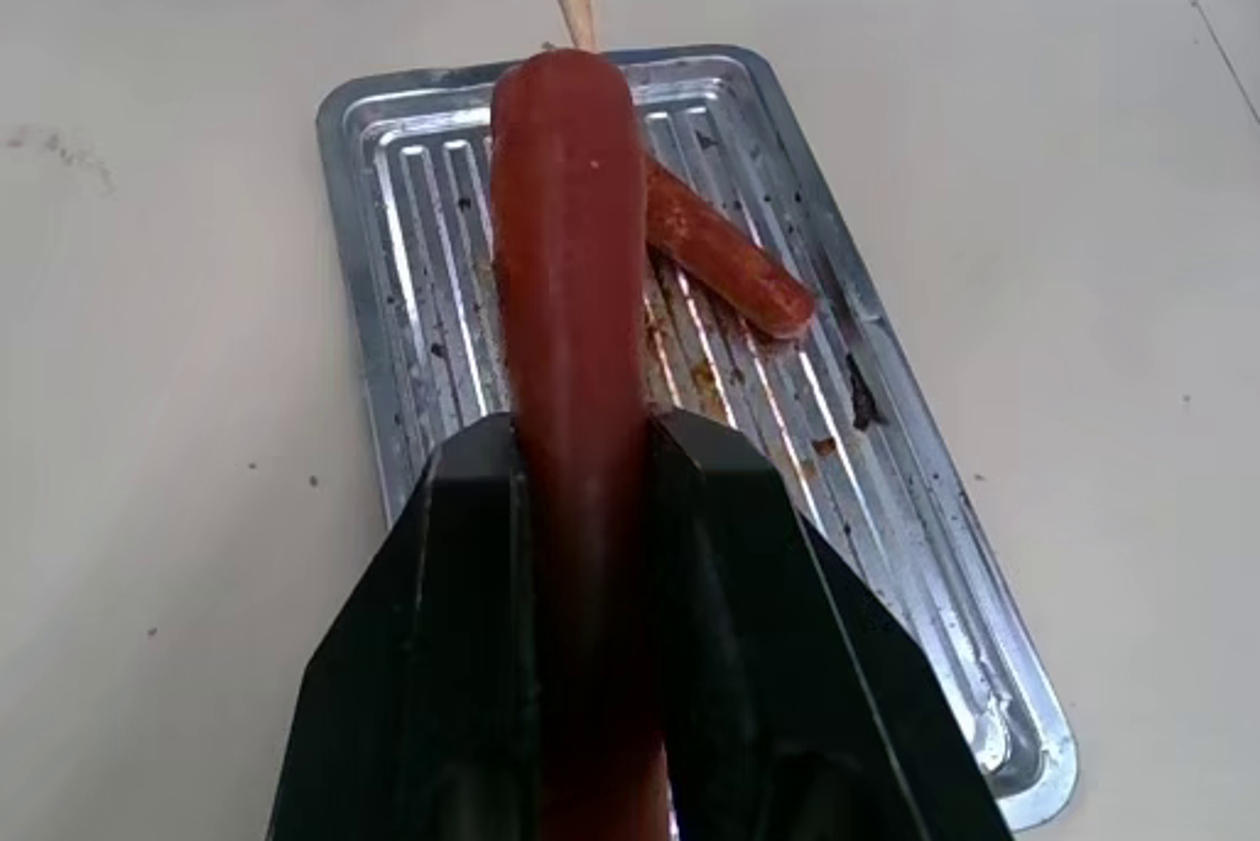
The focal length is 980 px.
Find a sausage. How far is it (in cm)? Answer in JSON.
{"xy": [687, 229], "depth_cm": 25.7}
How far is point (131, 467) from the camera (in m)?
0.249
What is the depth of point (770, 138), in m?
0.285
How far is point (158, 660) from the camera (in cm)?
22.9
